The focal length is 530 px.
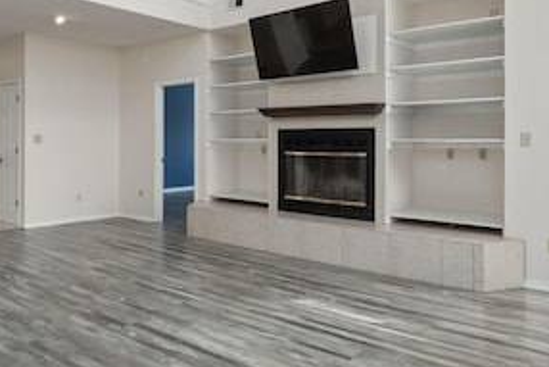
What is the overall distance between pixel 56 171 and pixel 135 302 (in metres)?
3.99

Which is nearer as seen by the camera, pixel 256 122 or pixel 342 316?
pixel 342 316

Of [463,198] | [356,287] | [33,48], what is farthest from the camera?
[33,48]

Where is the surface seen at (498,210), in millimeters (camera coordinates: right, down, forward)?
(2130, 219, 5692)

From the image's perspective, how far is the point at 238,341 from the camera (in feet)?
11.8

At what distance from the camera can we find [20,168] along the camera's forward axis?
713cm

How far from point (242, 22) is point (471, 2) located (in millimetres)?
2661

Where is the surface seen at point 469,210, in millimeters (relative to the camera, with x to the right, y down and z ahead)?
(1917, 230, 5852)

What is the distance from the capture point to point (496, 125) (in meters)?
5.58

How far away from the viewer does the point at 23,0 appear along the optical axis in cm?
520

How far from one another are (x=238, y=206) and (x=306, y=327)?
3.31 meters

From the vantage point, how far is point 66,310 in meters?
3.97

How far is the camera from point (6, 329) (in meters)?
3.53

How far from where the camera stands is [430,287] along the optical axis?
506cm

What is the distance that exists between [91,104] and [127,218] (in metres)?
1.85

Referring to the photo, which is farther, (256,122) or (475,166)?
(256,122)

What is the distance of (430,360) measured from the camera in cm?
348

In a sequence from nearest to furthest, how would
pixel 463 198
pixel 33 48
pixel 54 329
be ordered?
pixel 54 329, pixel 463 198, pixel 33 48

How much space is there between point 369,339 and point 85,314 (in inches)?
78.5

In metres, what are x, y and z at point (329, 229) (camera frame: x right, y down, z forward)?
(0.52, 0.44, 5.75)

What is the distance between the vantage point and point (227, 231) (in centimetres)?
657

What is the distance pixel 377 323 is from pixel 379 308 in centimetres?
36
